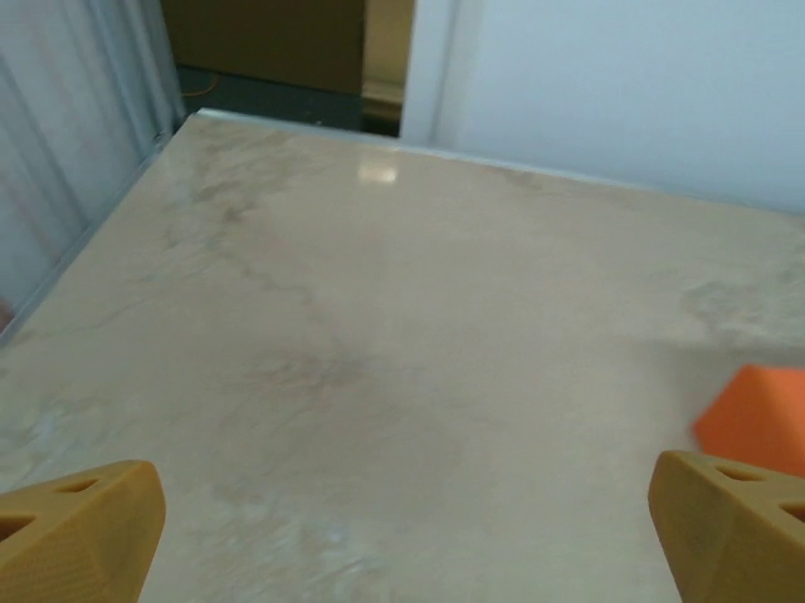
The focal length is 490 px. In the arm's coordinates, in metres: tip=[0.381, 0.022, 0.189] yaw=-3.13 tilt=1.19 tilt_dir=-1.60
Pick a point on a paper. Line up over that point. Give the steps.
Paper: pixel (760, 417)
Going straight down, the gripper lands: below the picture
Error right in the picture ~ 0.199 m
Error up in the picture ~ 0.087 m
Picture right, in the arm's axes = (cos(yaw), sin(yaw)) = (cos(-3.13), sin(-3.13)) = (-1.000, -0.012)
Picture up, in the arm's axes = (-sin(yaw), cos(yaw)) = (0.012, -1.000)
Move = error right * picture right + error up * picture up = 0.199 * (-1.000, -0.012) + 0.087 * (0.012, -1.000) = (-0.198, -0.089) m
New position = tip + move = (0.381, 0.022) + (-0.198, -0.089) = (0.183, -0.067) m
Length of the move = sqrt((-0.198)**2 + (-0.089)**2) = 0.217 m
Already lined up (within 0.02 m)? 0.217 >= 0.02, so no
